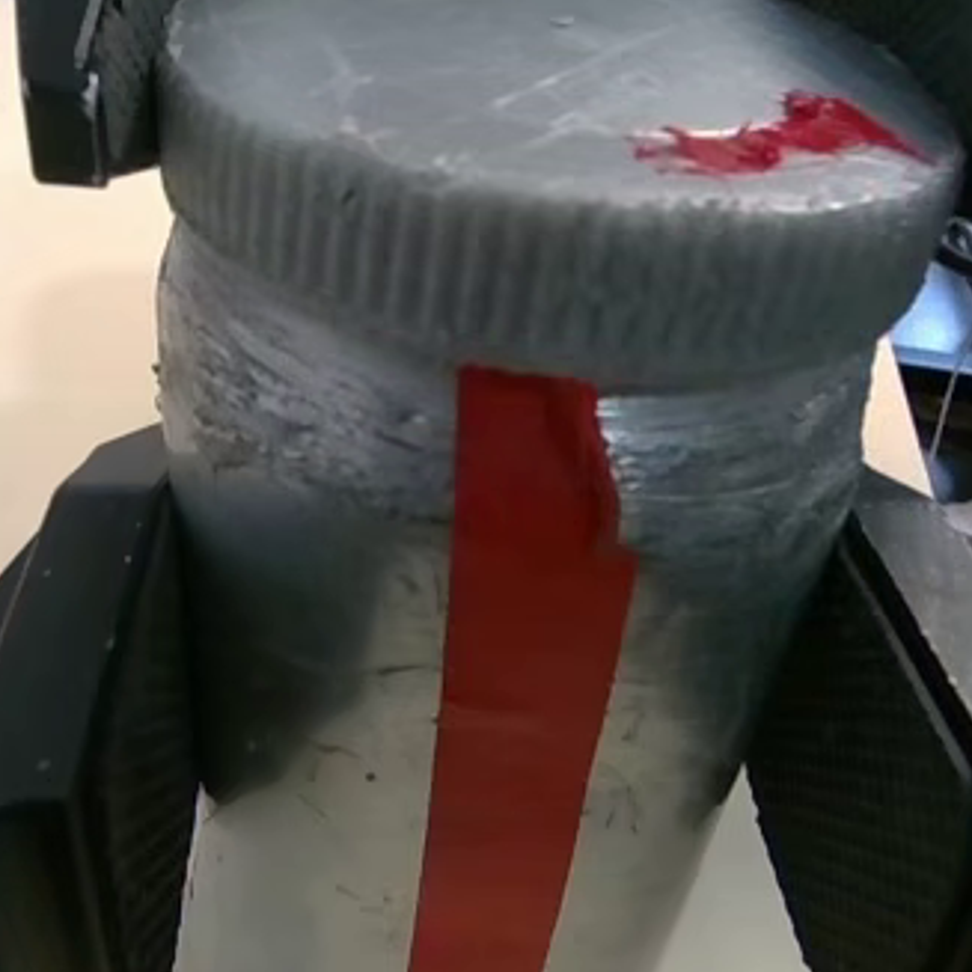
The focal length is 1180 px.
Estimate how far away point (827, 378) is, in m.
0.06
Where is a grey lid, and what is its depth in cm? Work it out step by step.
Position in the image: (414, 117)
Edges: (161, 81), (937, 228)
Size in pixels = √((937 − 161)² + (228 − 81)²) = 790 px
Physical size ≈ 4.1 cm
Distance = focal length × physical size ÷ size in pixels = 1180 × 4.1 ÷ 790 = 6.1 cm
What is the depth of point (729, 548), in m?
0.06
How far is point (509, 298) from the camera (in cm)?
5.6
